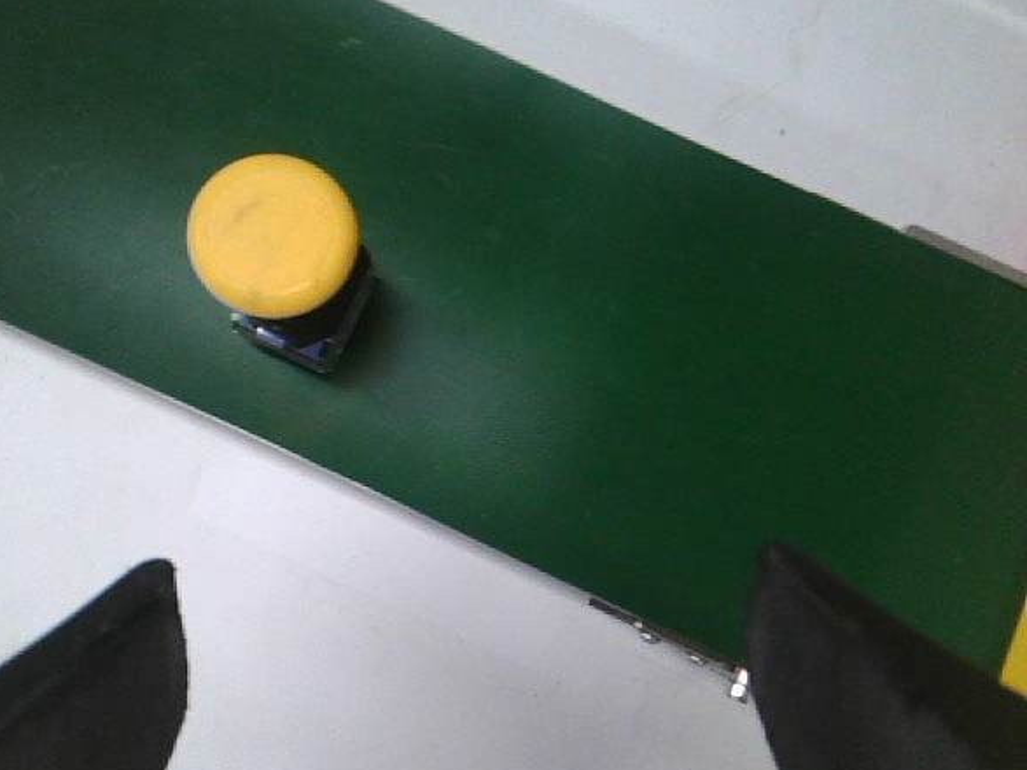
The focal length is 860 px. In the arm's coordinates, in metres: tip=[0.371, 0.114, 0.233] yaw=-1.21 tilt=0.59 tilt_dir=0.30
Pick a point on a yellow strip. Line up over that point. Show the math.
Yellow strip: pixel (1013, 671)
Going straight down, the gripper lands at: (460, 598)
Error right in the image ~ 0.169 m
Error up in the image ~ -0.023 m
Image right, in the arm's axes = (cos(yaw), sin(yaw)) = (cos(-1.21), sin(-1.21)) = (0.353, -0.936)
Image up, in the arm's axes = (-sin(yaw), cos(yaw)) = (0.936, 0.353)
Move = error right * image right + error up * image up = 0.169 * (0.353, -0.936) + (-0.023) * (0.936, 0.353) = (0.038, -0.166) m
New position = tip + move = (0.371, 0.114) + (0.038, -0.166) = (0.409, -0.052) m
Length of the move = sqrt(0.038**2 + (-0.166)**2) = 0.170 m
Lined up already (within 0.02 m)? 0.170 >= 0.02, so no
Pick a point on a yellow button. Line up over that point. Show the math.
Yellow button: pixel (270, 221)
Going straight down, the gripper lands at: (460, 598)
Error right in the image ~ -0.045 m
Error up in the image ~ 0.088 m
Image right, in the arm's axes = (cos(yaw), sin(yaw)) = (cos(-1.21), sin(-1.21)) = (0.353, -0.936)
Image up, in the arm's axes = (-sin(yaw), cos(yaw)) = (0.936, 0.353)
Move = error right * image right + error up * image up = -0.045 * (0.353, -0.936) + 0.088 * (0.936, 0.353) = (0.066, 0.073) m
New position = tip + move = (0.371, 0.114) + (0.066, 0.073) = (0.437, 0.187) m
Length of the move = sqrt(0.066**2 + 0.073**2) = 0.098 m
Lined up already (within 0.02 m)? 0.098 >= 0.02, so no
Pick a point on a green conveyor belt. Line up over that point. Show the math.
Green conveyor belt: pixel (635, 361)
Going straight down, the gripper lands at: (460, 598)
Error right in the image ~ 0.055 m
Error up in the image ~ 0.072 m
Image right, in the arm's axes = (cos(yaw), sin(yaw)) = (cos(-1.21), sin(-1.21)) = (0.353, -0.936)
Image up, in the arm's axes = (-sin(yaw), cos(yaw)) = (0.936, 0.353)
Move = error right * image right + error up * image up = 0.055 * (0.353, -0.936) + 0.072 * (0.936, 0.353) = (0.087, -0.026) m
New position = tip + move = (0.371, 0.114) + (0.087, -0.026) = (0.458, 0.088) m
Length of the move = sqrt(0.087**2 + (-0.026)**2) = 0.091 m
Lined up already (within 0.02 m)? 0.091 >= 0.02, so no
